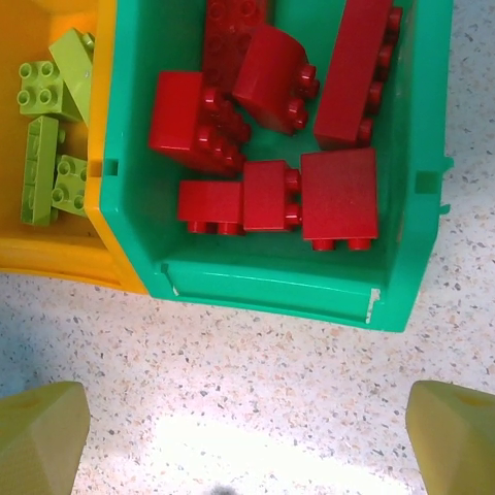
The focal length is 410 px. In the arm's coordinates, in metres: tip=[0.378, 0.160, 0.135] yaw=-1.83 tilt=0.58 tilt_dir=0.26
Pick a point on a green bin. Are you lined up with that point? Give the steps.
Green bin: pixel (270, 290)
Spot straight below the gripper: (319, 326)
Error right in the image ~ -0.015 m
Error up in the image ~ 0.021 m
Image right, in the arm's axes = (cos(yaw), sin(yaw)) = (cos(-1.83), sin(-1.83)) = (-0.256, -0.967)
Image up, in the arm's axes = (-sin(yaw), cos(yaw)) = (0.967, -0.256)
Move = error right * image right + error up * image up = -0.015 * (-0.256, -0.967) + 0.021 * (0.967, -0.256) = (0.024, 0.009) m
New position = tip + move = (0.378, 0.160) + (0.024, 0.009) = (0.402, 0.169) m
Length of the move = sqrt(0.024**2 + 0.009**2) = 0.026 m
Lined up (within 0.02 m)? 0.026 >= 0.02, so no
